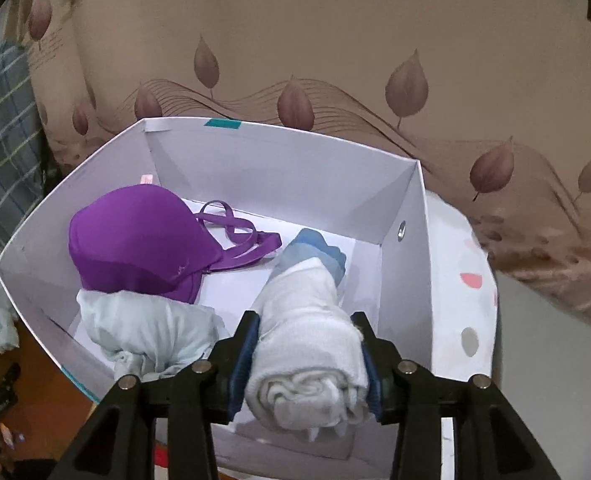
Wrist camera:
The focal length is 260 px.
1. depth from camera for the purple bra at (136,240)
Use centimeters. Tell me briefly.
Approximately 17.9 cm.
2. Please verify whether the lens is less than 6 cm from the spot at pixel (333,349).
no
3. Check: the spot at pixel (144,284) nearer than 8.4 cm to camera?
no
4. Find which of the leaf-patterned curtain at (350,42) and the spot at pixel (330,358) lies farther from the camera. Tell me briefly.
Probably the leaf-patterned curtain at (350,42).
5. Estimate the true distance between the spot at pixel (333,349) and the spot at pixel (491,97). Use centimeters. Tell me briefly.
roughly 31.9 cm
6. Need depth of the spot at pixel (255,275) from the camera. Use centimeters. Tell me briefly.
About 24.4 cm.
